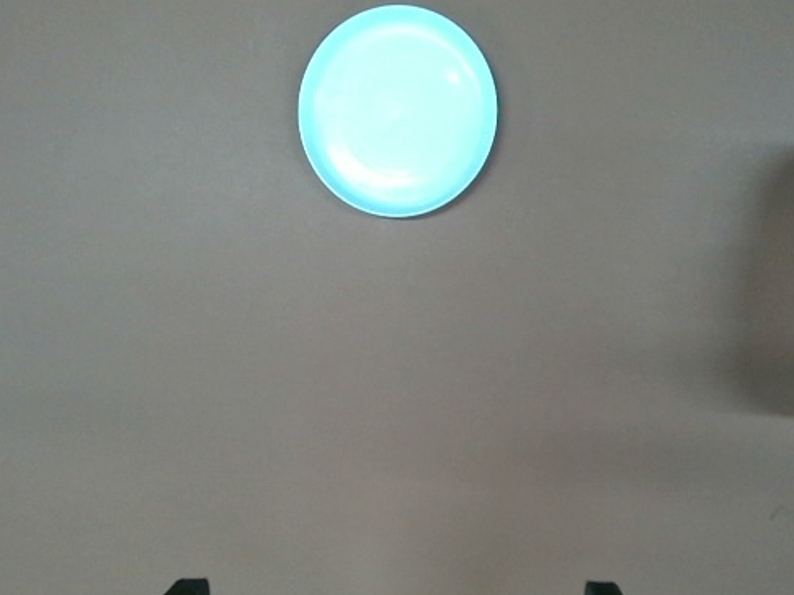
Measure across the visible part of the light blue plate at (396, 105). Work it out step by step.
True size: about 18.4 cm
Edges: (299, 111), (497, 111)
Size in the image = 497 - 299 = 198 px
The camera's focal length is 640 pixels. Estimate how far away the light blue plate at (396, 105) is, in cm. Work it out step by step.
Depth = focal length * true size / size in the image = 640 * 18.4 / 198 = 59.5 cm
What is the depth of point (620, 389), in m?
0.637
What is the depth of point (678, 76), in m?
0.575
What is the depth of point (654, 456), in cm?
64.8
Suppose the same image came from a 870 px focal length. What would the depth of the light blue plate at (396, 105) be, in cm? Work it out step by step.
Depth = focal length * true size / size in the image = 870 * 18.4 / 198 = 80.8 cm
